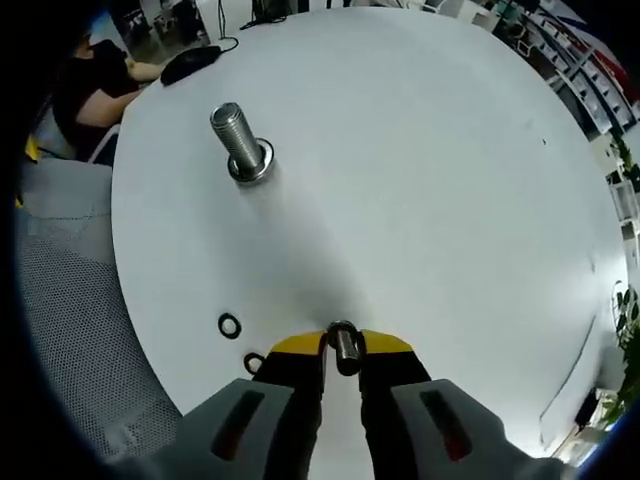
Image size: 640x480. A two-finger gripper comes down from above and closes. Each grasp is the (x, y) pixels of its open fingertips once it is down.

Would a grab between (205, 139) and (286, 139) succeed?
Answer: Yes

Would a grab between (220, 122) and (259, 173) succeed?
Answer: Yes

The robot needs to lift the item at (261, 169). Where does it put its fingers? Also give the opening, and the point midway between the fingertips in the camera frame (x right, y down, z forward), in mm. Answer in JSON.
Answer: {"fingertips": [[214, 160], [267, 126]], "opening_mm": 42, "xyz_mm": [-61, -65, 120]}

